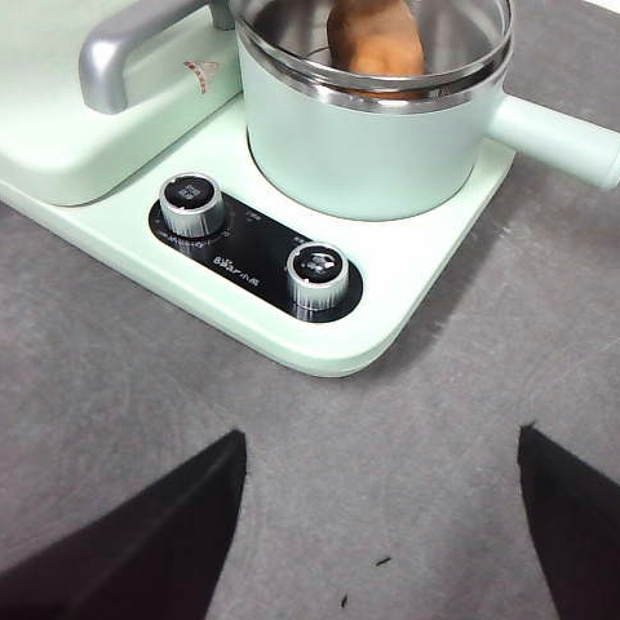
- required TCP move to reach the potatoes at (377, 40): left: 0.1 inches, up: 3.7 inches and forward: 9.9 inches
